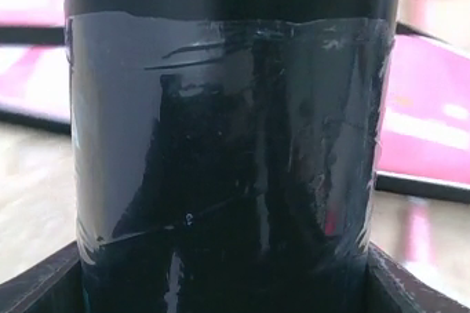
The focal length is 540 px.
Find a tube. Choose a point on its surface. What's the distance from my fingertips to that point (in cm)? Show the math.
Where the fingertips would meet: pixel (227, 250), depth ~ 14.8 cm
Tube: pixel (235, 144), depth ~ 8.6 cm
Forward = object depth - fingertip depth = 8.6 - 14.8 = -6.2 cm
Right of the fingertips ~ 0.5 cm
Down from the fingertips ~ -2.7 cm
Total distance = sqrt(forward**2 + right**2 + down**2) = sqrt((-6.2)**2 + 0.5**2 + (-2.7)**2) = 6.8 cm
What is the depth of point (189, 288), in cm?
9.4
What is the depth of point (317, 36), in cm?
8.5
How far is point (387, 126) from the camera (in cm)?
37.8
